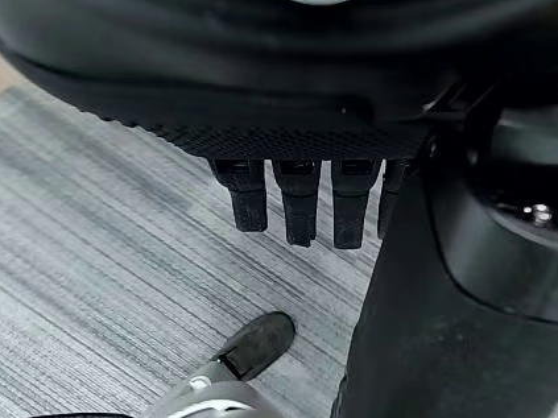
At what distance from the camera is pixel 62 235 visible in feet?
2.047

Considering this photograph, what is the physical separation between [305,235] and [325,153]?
0.326 ft

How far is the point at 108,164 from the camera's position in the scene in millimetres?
642

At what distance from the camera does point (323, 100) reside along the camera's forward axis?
0.061 meters

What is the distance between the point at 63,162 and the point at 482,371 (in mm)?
685

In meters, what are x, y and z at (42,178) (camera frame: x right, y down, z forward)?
(-0.340, -0.043, 0.641)

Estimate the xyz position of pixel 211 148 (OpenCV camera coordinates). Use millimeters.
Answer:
(-14, -13, 89)

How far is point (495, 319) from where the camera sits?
0.184 feet

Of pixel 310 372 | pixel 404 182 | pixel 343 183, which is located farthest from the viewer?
pixel 310 372

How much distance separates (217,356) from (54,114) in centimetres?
43.6

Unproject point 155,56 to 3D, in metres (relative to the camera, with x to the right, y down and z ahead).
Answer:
(-0.016, -0.020, 0.057)

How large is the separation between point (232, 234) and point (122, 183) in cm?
17.9

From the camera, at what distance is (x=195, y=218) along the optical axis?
2.039ft

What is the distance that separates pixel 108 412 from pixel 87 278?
18.5 centimetres

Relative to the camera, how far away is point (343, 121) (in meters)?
0.068

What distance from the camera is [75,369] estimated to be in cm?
58.6

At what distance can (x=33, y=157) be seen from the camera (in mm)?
648

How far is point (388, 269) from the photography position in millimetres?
70

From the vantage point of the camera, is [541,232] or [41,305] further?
[41,305]

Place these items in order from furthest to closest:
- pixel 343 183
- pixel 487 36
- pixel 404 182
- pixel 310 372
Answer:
pixel 310 372
pixel 343 183
pixel 404 182
pixel 487 36

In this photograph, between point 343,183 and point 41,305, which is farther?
point 41,305

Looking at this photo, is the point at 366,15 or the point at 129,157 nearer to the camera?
the point at 366,15

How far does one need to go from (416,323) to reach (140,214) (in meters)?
0.604
